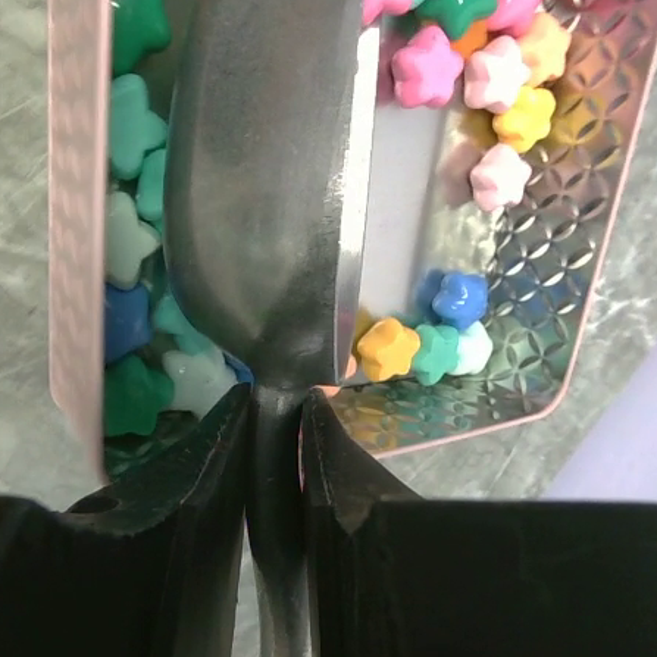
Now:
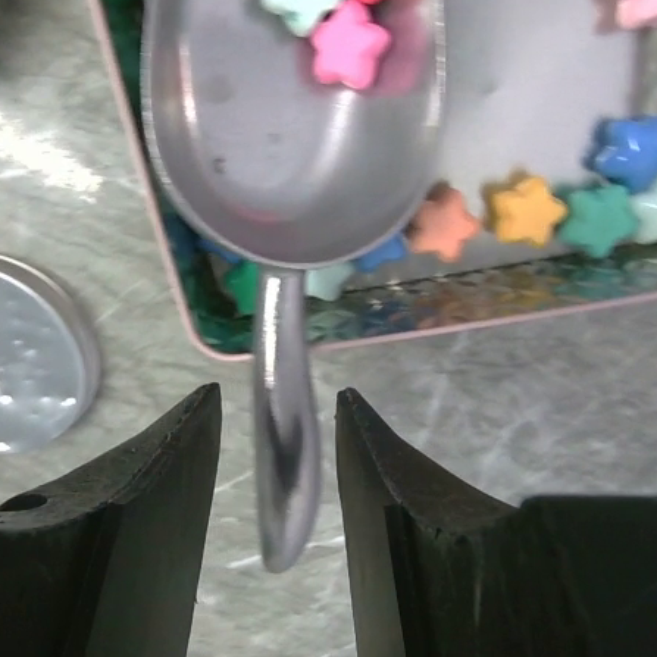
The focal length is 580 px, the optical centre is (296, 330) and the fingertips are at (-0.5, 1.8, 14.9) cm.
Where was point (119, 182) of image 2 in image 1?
out of view
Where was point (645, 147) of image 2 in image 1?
[471, 298]
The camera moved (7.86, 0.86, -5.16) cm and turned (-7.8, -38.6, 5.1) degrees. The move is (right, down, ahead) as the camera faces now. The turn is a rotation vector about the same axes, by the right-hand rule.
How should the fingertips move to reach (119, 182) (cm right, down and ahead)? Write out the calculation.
In image 1: out of view, so can't triangulate
Depth ≈ 20.6 cm
Right of the camera = (x − centre x) × depth ÷ focal length = (119 − 296) × 20.6 ÷ 580 = -6.3 cm
Down from the camera = (y − centre y) × depth ÷ focal length = (182 − 330) × 20.6 ÷ 580 = -5.3 cm
Offset = (right, down, depth) − fingertips = (-6.3, -5.3, 20.6) − (-0.5, 1.8, 14.9) = (-5.8, -7.1, 5.7) cm
Between the fingers? no
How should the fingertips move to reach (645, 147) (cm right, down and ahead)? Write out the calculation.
In image 1: (471, 298)
Lens distortion: small
With the camera's turn undone = (471, 298) rotated by (7.8, 38.6, -5.1) degrees = (1141, 109)
Parallax in x = 1141 − 645 = 496 px
Pixels from centre = 1141 − 296 = 845 px
Depth = (focal length × move right − pixels from centre × move ahead) ÷ parallax = (580 × 7.86 − 845 × (-5.16)) ÷ 496 = (4558.8 − (-4360.2)) ÷ 496 = 8919 ÷ 496 = 18.0 cm
Right of the camera ≈ 11.0 cm
Down from the camera ≈ -5.8 cm
Offset = (right, down, depth) − fingertips = (11.0, -5.8, 18.0) − (-0.5, 1.8, 14.9) = (11.5, -7.6, 3.1) cm
Between the fingers? no
